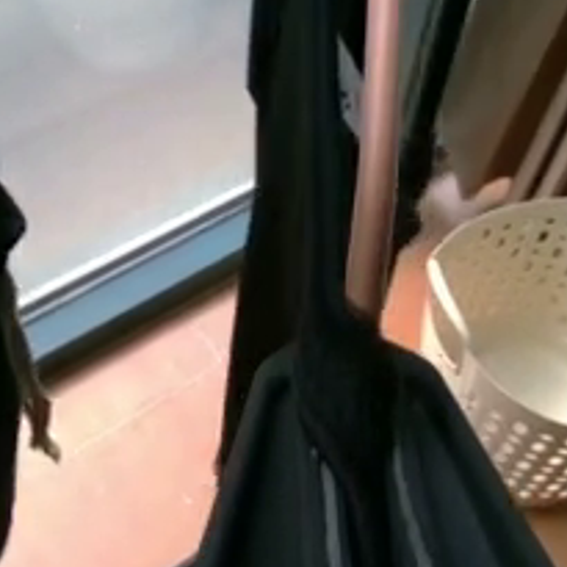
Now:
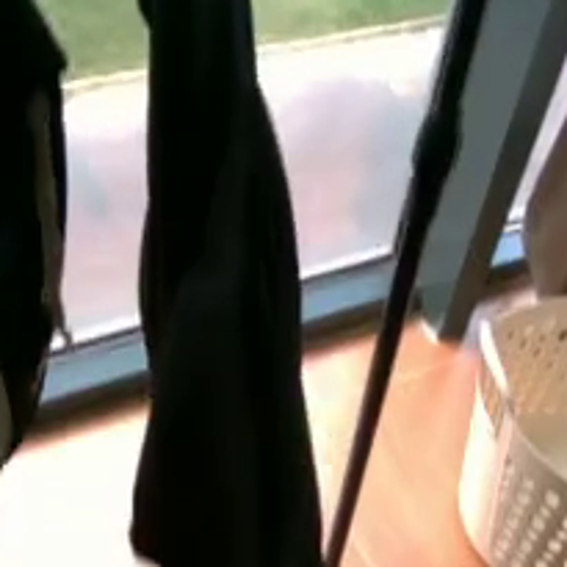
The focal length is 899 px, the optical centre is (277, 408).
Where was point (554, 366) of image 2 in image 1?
[494, 272]
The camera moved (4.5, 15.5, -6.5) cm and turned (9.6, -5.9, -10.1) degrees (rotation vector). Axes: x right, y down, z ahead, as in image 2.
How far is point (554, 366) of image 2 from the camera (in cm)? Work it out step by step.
Match in image 1: (494, 272)
Lens distortion: small
With the camera's turn undone = (494, 272) rotated by (-9.6, 5.9, 10.1) degrees = (600, 470)
Disparity in y = 470 − 366 = 104 px
Pixels from centre = 470 − 408 = 62 px
Depth = (focal length × move down − pixels from centre × move ahead) ÷ disparity = (899 × 15.5 − 62 × (-6.5)) ÷ 104 = (13934.5 − (-403)) ÷ 104 = 14337.5 ÷ 104 = 137.9 cm
